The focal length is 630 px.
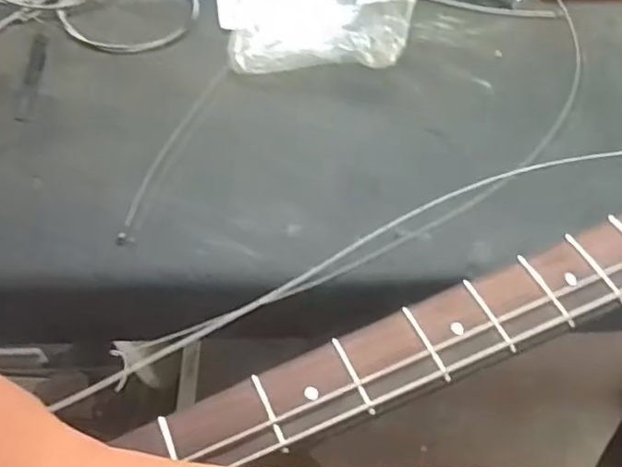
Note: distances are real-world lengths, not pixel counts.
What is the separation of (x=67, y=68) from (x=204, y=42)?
10.7cm

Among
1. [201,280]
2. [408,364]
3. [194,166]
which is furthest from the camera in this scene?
[194,166]

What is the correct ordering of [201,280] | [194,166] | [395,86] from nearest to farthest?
[201,280], [194,166], [395,86]

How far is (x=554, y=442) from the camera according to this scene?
1.054 metres

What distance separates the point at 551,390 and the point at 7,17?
37.39 inches

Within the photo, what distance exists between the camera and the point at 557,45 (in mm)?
531

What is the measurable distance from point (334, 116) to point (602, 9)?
0.311m

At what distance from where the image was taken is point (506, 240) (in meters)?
0.404

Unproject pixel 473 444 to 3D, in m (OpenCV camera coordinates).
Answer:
(0.284, 0.368, 1.080)

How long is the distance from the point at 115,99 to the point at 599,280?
35.7 cm

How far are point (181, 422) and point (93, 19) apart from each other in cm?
39.5

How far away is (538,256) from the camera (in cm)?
34.4

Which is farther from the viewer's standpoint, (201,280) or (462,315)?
(201,280)

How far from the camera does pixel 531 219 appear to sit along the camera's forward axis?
0.414 m

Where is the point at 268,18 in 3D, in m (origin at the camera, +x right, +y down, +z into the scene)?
(-0.035, -0.181, 0.536)

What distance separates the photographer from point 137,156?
440 millimetres

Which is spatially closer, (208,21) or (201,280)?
(201,280)

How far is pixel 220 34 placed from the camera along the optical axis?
0.530 meters

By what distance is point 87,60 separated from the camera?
1.673ft

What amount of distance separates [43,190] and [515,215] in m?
0.310

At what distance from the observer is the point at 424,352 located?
308 mm

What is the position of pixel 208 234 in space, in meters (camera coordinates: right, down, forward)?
(-0.064, 0.001, 0.406)

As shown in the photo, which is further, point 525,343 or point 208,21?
point 208,21
